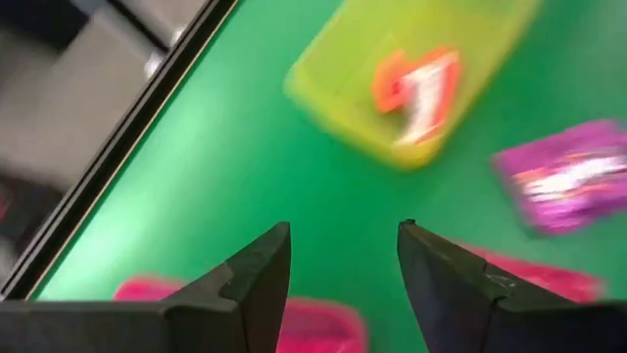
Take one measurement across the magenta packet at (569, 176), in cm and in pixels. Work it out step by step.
True span ≈ 6.7 cm
Edge pixels: (555, 135), (586, 224)
Apparent span = √((586 − 555)² + (224 − 135)²) = 94 px
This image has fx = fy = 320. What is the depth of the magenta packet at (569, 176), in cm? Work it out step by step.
Distance = focal length × true span / apparent span = 320 × 6.7 / 94 = 22.8 cm
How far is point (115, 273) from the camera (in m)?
0.324
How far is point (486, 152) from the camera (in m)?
0.251
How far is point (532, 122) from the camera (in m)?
0.248
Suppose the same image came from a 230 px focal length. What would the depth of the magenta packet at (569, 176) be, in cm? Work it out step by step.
Distance = focal length × true span / apparent span = 230 × 6.7 / 94 = 16.4 cm
